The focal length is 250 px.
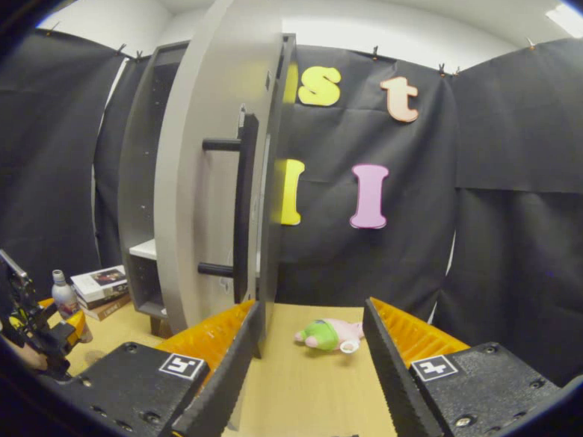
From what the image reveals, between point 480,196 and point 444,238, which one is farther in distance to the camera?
point 444,238

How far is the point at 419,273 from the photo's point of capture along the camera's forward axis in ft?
2.575

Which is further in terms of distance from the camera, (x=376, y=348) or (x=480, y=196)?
(x=480, y=196)

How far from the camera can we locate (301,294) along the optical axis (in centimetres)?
85.2

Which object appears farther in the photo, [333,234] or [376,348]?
[333,234]

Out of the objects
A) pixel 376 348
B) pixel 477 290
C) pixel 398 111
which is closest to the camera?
pixel 376 348

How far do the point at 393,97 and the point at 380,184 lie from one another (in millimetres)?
396

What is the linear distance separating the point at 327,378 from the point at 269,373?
0.135 metres

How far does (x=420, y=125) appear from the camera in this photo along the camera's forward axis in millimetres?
733

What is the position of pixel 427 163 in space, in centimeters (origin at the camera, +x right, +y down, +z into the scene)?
(48.9, -22.2, 75.0)

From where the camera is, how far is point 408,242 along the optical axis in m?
0.782

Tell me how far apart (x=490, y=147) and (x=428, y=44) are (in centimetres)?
71.4

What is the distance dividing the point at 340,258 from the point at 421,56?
42.47 inches

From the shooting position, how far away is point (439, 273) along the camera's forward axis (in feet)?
2.537

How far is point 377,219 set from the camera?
788 millimetres

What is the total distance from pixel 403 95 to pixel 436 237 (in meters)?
0.631

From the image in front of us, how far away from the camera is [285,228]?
2.734ft

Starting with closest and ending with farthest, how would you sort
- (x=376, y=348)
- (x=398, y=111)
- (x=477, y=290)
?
(x=376, y=348)
(x=477, y=290)
(x=398, y=111)

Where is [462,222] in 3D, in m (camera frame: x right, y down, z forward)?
(0.611, 0.025, 0.707)

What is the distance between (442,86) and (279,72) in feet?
2.632

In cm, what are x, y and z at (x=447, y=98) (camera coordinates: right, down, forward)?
(62.6, -55.6, 70.8)

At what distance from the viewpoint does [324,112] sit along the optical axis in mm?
785

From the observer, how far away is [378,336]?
0.332 ft
